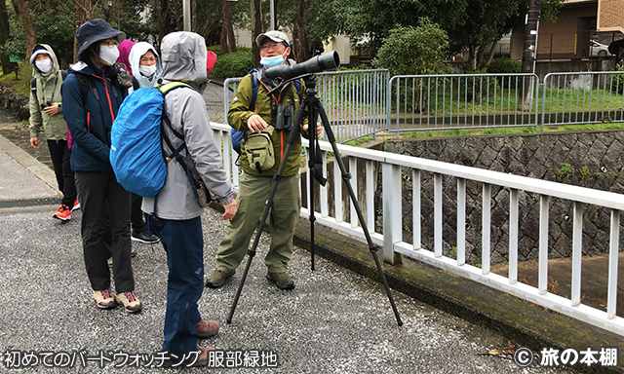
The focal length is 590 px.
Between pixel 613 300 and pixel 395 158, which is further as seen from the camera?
pixel 395 158

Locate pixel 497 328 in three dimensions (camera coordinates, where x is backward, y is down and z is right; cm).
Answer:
(-346, 84, 109)

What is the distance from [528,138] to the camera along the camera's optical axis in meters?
10.7

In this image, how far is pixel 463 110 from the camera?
10977 millimetres

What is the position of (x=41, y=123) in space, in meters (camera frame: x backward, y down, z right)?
(-6.53, -0.71, -3.00)

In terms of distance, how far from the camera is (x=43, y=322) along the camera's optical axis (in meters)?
3.79

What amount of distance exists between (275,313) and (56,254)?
2.43m

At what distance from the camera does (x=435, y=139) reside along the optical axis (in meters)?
10.1

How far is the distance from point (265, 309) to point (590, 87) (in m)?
10.3

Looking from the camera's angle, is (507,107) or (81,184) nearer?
(81,184)

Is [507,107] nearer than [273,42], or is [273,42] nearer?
[273,42]

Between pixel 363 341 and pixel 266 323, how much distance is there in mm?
655

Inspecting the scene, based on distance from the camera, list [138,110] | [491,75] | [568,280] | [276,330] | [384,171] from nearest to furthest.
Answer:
[138,110] < [276,330] < [384,171] < [568,280] < [491,75]

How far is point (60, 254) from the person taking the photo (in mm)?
5203

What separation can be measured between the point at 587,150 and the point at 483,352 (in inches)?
348

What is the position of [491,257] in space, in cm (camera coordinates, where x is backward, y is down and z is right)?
(-927, 111, 283)

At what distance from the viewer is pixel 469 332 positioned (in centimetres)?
351

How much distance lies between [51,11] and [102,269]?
25.3m

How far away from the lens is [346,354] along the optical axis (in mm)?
3299

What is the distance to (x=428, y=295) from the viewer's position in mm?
3918

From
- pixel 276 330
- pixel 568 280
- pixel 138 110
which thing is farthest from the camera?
pixel 568 280

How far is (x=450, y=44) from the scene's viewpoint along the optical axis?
16.3 m

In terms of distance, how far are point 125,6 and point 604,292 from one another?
32685 mm
